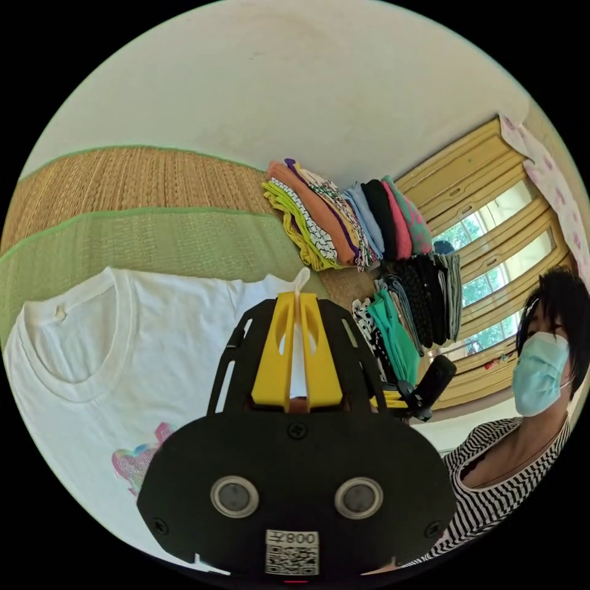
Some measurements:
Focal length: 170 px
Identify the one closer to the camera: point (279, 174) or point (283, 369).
Point (283, 369) is closer to the camera.
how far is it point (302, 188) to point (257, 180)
approx 20.5 centimetres
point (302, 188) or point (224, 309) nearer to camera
Point (224, 309) is the nearer one.
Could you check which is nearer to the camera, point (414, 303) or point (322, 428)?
Point (322, 428), by the look of it.
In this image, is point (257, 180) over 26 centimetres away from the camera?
yes
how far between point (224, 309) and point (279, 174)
~56.4 centimetres
